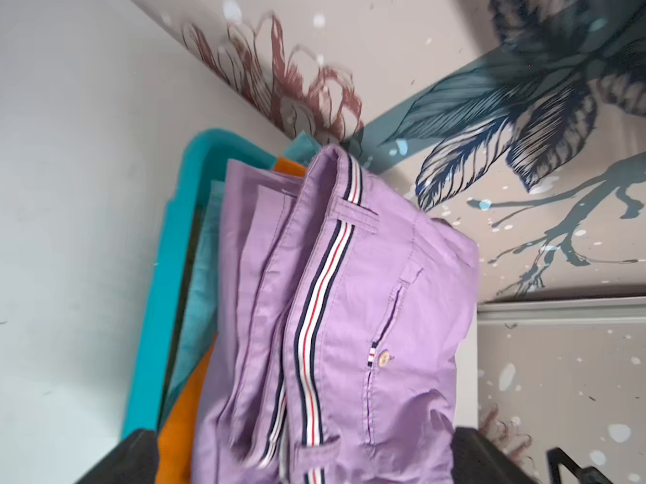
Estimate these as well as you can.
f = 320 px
> what sideways move puts the gripper in line with the cloth at (347, 281)?
(A) left by 2.8 cm
(B) right by 2.8 cm
(B)
> How far ahead of the fingertips is the cloth at (347, 281), measured along the gripper's pointing direction?
(A) 27.9 cm
(B) 9.2 cm
(C) 13.3 cm
(D) 19.3 cm
(C)
